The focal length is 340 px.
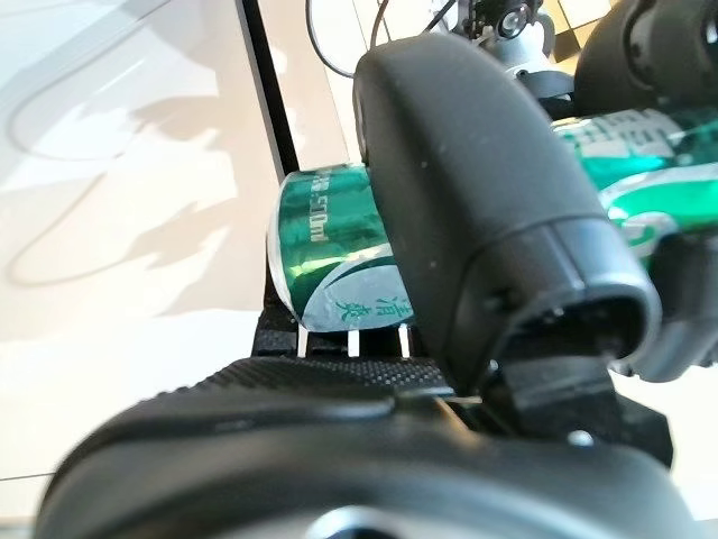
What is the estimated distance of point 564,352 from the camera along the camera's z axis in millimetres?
54

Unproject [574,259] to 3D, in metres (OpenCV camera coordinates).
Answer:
(0.029, -0.001, 0.045)

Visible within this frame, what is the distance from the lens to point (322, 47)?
0.267 m

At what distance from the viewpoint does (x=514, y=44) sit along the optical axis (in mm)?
173

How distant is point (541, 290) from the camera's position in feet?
0.147

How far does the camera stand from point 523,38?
17.3cm

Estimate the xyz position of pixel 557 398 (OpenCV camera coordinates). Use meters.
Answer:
(0.030, 0.020, 0.051)

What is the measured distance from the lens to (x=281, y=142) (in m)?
0.274

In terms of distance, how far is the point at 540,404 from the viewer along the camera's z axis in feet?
0.166

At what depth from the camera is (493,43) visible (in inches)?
6.88

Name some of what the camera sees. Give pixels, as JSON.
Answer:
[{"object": "can", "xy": [327, 253]}]
